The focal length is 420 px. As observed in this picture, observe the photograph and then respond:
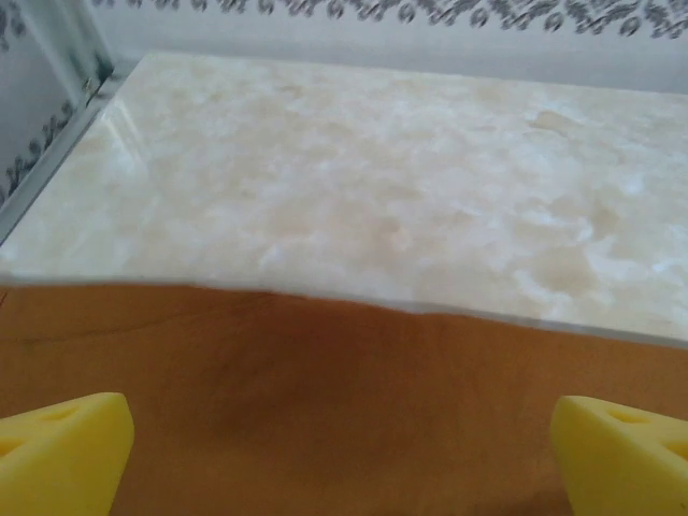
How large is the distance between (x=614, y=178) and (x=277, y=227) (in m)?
0.24

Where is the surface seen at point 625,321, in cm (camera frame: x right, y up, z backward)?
(16.1, -3.4, -23.4)

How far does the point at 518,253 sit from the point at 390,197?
0.09m

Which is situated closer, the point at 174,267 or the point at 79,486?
the point at 79,486

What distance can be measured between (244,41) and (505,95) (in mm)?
236

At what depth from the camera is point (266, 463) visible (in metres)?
0.19

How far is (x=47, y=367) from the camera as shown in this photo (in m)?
0.21

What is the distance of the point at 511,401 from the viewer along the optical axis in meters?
0.20

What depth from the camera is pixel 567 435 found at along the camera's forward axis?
0.09m

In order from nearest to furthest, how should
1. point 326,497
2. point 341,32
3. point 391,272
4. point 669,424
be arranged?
point 669,424 < point 326,497 < point 391,272 < point 341,32

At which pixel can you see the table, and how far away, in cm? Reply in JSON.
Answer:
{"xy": [377, 183], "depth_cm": 29.6}

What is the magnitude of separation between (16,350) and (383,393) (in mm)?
193

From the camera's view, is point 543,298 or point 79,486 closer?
point 79,486

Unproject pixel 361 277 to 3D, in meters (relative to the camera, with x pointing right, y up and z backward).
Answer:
(0.015, -0.010, -0.252)

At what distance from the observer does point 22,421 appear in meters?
0.07

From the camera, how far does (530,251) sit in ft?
0.86

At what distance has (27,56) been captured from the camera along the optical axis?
0.36 metres

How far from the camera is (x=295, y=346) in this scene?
8.78 inches
